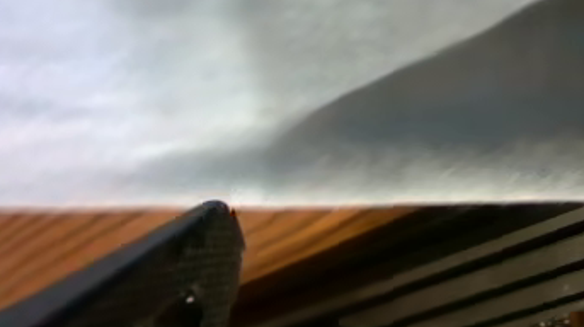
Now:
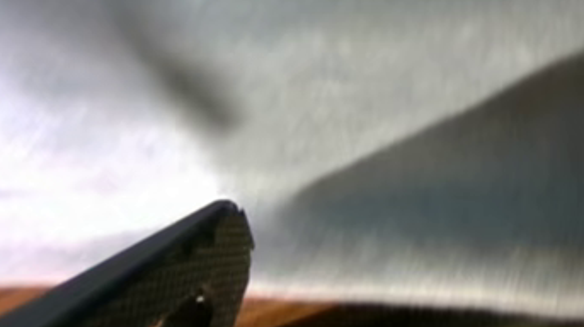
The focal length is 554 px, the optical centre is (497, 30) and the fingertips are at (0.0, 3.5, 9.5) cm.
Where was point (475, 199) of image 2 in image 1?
[478, 109]
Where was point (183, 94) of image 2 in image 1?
[243, 20]
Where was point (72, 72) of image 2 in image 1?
out of view
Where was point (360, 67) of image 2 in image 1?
out of view
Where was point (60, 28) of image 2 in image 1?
out of view
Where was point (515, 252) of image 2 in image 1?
[516, 149]
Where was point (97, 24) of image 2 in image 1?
out of view
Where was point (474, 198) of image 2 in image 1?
[477, 109]
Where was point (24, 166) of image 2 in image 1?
[101, 85]
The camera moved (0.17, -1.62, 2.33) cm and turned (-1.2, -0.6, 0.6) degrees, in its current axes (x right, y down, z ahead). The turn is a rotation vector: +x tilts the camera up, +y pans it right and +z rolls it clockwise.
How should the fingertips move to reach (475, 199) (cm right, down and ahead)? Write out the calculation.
In image 1: (478, 109)
Lens distortion: small
Without the rotation = (478, 109) rotated by (1.2, 0.6, -0.6) degrees = (485, 97)
Shift in y = 97 − 199 = -102 px
Pixels from centre = 97 − 30 = 67 px
Depth = (focal length × move down − pixels from centre × move ahead) ÷ shift = (554 × (-1.62) − 67 × 2.33) ÷ (-102) = (-897.48 − 156.11) ÷ (-102) = -1053.59 ÷ (-102) = 10.3 cm
Right of the camera = (x − centre x) × depth ÷ focal length = (475 − 497) × 10.3 ÷ 554 = -0.4 cm
Down from the camera = (y − centre y) × depth ÷ focal length = (199 − 30) × 10.3 ÷ 554 = 3.1 cm
Offset = (right, down, depth) − fingertips = (-0.4, 3.1, 10.3) − (0.0, 3.5, 9.5) = (-0.4, -0.4, 0.8) cm
Between the fingers? maybe
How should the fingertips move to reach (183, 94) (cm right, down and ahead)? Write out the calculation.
In image 1: (243, 20)
Lens distortion: small
Without the rotation = (243, 20) rotated by (1.2, 0.6, -0.6) degrees = (250, 11)
Shift in y = 11 − 94 = -83 px
Pixels from centre = 11 − 30 = -19 px
Depth = (focal length × move down − pixels from centre × move ahead) ÷ shift = (554 × (-1.62) − (-19) × 2.33) ÷ (-83) = (-897.48 − (-44.27)) ÷ (-83) = -853.21 ÷ (-83) = 10.3 cm
Right of the camera = (x − centre x) × depth ÷ focal length = (183 − 497) × 10.3 ÷ 554 = -5.8 cm
Down from the camera = (y − centre y) × depth ÷ focal length = (94 − 30) × 10.3 ÷ 554 = 1.2 cm
Offset = (right, down, depth) − fingertips = (-5.8, 1.2, 10.3) − (0.0, 3.5, 9.5) = (-5.8, -2.3, 0.8) cm
Between the fingers? no
